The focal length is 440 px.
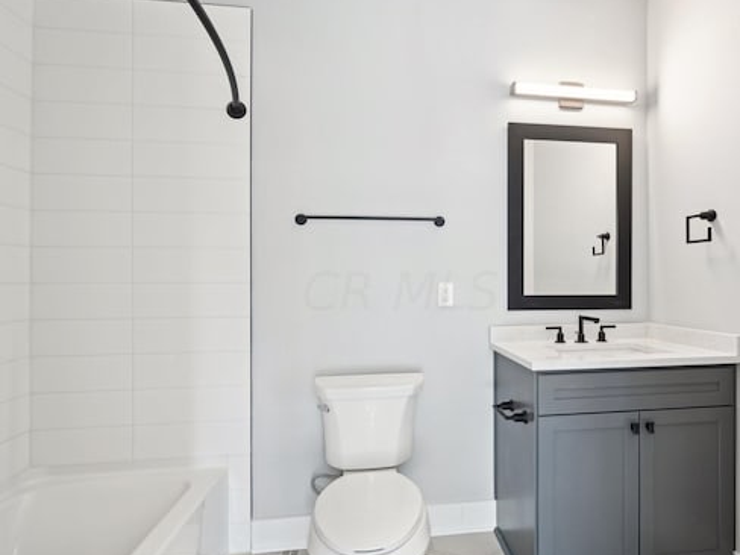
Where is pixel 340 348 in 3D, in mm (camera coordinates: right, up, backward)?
(-126, -318, -1961)

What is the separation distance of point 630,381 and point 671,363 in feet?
0.58

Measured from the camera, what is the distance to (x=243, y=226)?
1.93 m

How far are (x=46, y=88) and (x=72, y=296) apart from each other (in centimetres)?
84

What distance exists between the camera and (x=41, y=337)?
6.16ft

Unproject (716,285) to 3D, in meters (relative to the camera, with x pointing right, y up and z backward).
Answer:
(1.40, -0.03, -1.66)

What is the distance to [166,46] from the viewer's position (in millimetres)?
1931

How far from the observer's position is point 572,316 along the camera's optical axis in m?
2.04

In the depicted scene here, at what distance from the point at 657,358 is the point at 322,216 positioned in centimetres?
145

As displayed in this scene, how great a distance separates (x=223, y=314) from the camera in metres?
1.92

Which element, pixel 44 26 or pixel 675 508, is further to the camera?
pixel 44 26

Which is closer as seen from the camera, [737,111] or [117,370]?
[737,111]

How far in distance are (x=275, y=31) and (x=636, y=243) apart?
1.95m

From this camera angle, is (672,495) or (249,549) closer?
(672,495)

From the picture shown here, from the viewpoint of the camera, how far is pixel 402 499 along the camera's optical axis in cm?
146

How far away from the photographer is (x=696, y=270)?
1766 mm

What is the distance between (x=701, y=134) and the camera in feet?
5.77

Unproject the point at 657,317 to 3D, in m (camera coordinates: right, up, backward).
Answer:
(1.39, -0.19, -2.01)

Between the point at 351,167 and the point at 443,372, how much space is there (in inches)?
40.4

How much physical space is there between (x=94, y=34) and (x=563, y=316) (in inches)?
93.6

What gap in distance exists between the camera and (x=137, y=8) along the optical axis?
1.92m
